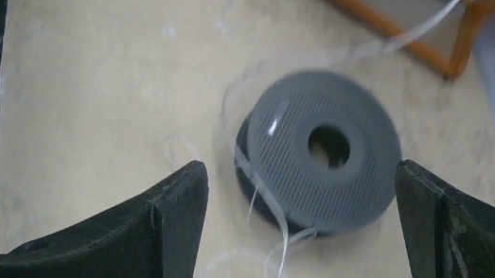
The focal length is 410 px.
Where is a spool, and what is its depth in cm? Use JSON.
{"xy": [319, 145], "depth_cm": 52.5}
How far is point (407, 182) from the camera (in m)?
0.137
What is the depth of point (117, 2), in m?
0.521
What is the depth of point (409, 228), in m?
0.134
